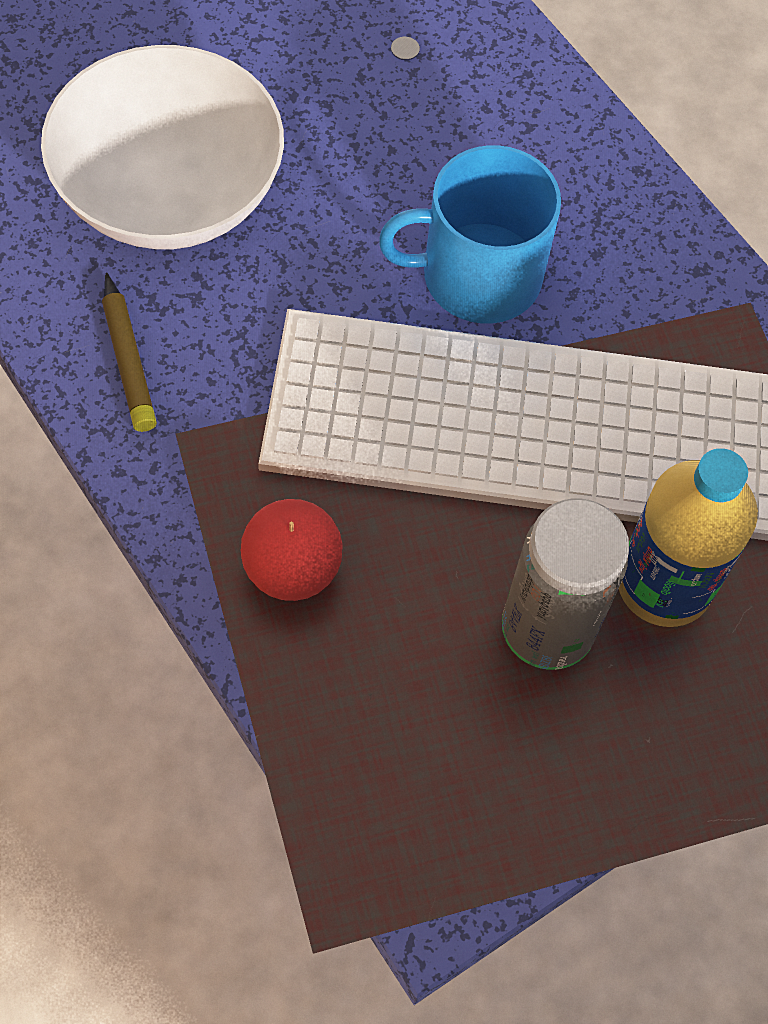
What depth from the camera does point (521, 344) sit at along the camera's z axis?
1178mm

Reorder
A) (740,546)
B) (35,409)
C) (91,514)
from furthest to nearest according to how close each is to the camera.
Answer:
1. (91,514)
2. (35,409)
3. (740,546)

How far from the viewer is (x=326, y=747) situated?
1053 millimetres

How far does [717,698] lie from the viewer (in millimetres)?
1081

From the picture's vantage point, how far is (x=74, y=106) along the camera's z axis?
121.0cm

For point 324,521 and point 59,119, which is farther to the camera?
point 59,119

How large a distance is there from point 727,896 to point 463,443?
72.8 centimetres

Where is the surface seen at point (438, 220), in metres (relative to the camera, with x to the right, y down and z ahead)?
(0.038, -0.205, 1.131)

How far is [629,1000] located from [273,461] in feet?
2.513

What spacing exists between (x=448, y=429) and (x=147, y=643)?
68.6 cm

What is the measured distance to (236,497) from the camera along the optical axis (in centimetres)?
112.9

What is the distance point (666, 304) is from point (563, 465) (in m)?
0.173

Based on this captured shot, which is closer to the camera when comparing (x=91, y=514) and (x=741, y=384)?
(x=741, y=384)

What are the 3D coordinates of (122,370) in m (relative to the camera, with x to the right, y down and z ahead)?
(-0.188, -0.101, 1.153)

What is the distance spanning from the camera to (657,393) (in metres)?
1.163

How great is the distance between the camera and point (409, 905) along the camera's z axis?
101.2cm

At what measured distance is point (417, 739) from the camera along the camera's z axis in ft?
3.474
